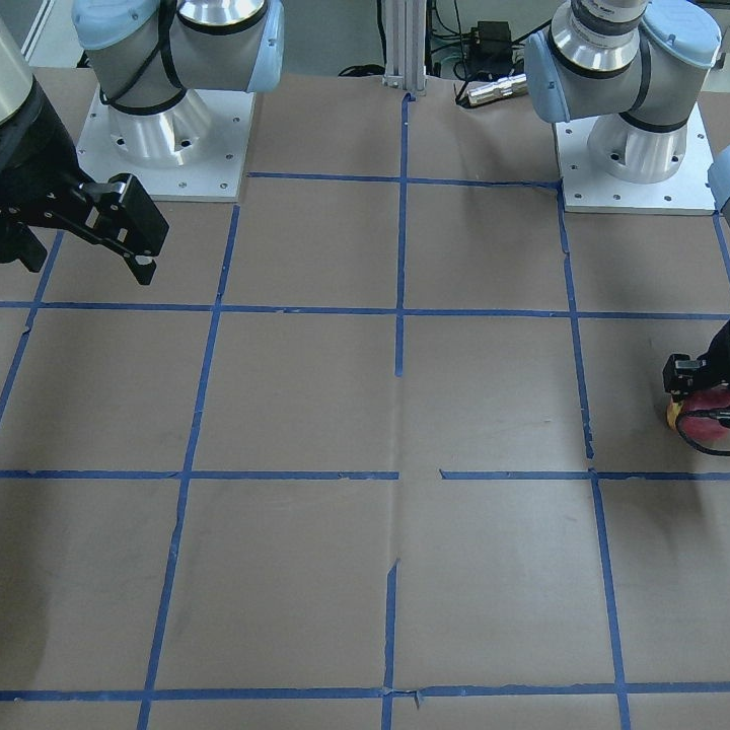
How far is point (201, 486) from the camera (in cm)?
83.6
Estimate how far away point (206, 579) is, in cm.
78.4
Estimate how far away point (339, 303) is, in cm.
97.6
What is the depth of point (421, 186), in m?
1.09
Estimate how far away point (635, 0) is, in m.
0.80
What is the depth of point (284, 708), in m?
0.72
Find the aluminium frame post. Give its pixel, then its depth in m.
(405, 20), 1.089 m
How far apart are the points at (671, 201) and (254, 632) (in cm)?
83.5
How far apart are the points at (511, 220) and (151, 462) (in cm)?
60.0
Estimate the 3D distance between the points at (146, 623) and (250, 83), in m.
0.69
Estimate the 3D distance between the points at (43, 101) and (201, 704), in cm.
57.8
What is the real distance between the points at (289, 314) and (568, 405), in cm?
39.3
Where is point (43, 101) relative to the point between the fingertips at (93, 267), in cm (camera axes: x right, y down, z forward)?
3.9, -8.2, -13.7
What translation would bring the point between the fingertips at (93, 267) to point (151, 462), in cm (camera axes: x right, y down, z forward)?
-7.0, 19.4, 27.3
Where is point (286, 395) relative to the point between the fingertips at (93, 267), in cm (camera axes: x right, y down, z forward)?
7.7, 11.6, 33.1
